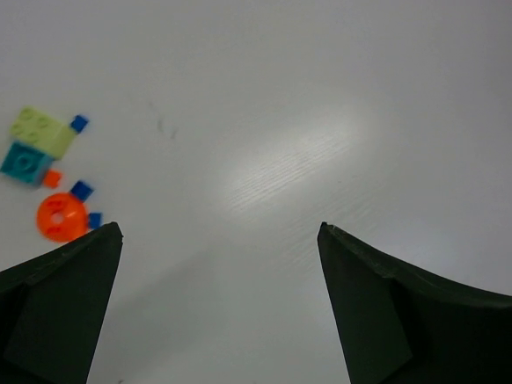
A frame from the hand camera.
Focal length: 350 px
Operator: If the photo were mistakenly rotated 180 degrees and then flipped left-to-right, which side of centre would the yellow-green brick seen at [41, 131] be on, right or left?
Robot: left
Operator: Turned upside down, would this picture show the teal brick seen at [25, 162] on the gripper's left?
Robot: no
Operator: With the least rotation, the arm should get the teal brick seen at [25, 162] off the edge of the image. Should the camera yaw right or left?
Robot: right
